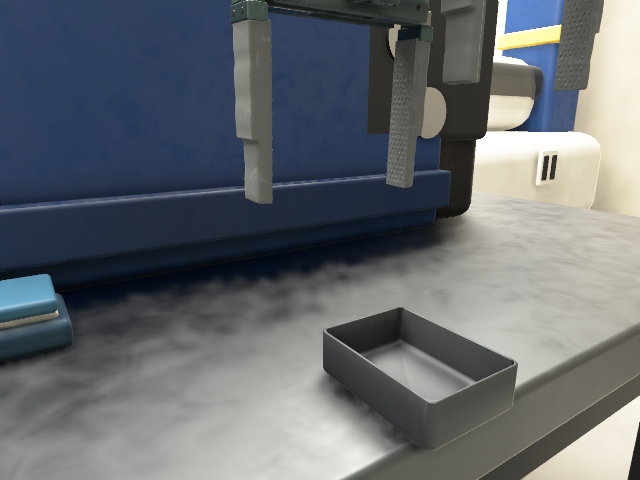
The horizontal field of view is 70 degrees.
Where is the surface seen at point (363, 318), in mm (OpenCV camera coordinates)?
(46, 83, 484)

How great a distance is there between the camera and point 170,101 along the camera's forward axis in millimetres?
677

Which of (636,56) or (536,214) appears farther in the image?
(636,56)

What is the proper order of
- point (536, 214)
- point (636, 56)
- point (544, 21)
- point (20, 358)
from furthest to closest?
point (636, 56) → point (544, 21) → point (536, 214) → point (20, 358)

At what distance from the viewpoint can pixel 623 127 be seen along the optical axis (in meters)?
3.843

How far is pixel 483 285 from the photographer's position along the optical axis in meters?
0.707

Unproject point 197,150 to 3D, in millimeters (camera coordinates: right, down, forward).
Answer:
(-191, -140, 715)

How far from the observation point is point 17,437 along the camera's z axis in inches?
14.49

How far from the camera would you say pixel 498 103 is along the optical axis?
3.325m

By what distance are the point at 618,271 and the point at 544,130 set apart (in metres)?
3.208

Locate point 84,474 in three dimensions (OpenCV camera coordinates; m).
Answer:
(-0.170, 0.169, 0.330)

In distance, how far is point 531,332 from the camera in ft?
1.810

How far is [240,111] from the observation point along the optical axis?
0.312 metres

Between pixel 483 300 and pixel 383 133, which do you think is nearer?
pixel 483 300

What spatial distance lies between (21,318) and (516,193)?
3102mm

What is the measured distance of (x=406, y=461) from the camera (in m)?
0.355

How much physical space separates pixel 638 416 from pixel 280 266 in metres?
1.627

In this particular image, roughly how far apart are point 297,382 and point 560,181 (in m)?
3.465

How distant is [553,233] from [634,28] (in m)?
3.722

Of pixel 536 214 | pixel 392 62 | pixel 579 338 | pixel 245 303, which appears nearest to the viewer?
pixel 579 338

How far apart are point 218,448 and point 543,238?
33.86 inches

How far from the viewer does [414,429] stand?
358 millimetres

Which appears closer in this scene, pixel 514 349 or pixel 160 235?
pixel 514 349
